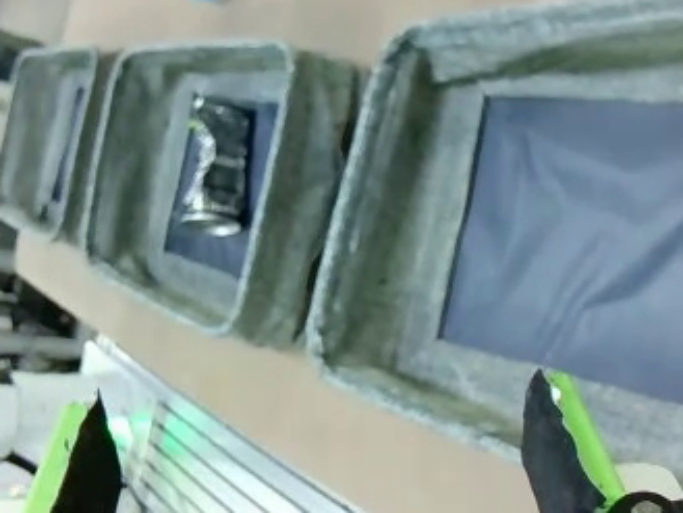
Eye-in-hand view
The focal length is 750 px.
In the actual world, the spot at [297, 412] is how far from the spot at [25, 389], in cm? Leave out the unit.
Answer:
54.0
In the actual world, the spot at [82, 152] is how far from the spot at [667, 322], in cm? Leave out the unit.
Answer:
60.8
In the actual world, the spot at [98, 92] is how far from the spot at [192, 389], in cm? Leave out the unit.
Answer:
32.5
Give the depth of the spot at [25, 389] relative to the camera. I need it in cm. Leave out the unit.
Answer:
95.0
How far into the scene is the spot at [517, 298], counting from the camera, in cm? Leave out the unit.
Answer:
43.9
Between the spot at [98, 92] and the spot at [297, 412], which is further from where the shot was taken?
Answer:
spot at [98, 92]
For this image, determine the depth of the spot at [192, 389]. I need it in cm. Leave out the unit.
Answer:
69.1
